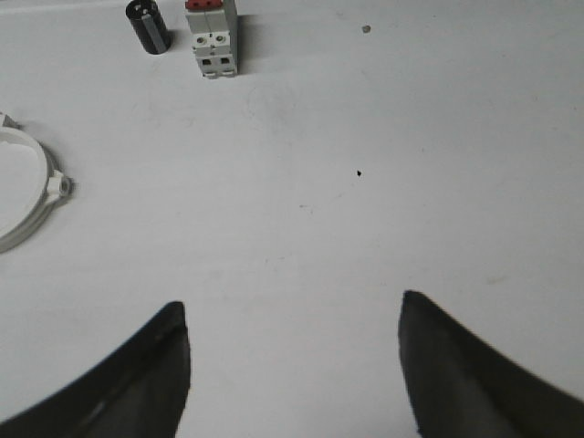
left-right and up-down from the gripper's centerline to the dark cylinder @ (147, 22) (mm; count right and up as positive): -141, 86
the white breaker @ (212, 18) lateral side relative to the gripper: left
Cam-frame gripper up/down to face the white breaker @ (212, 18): up
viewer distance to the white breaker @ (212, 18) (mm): 402
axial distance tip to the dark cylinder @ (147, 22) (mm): 367
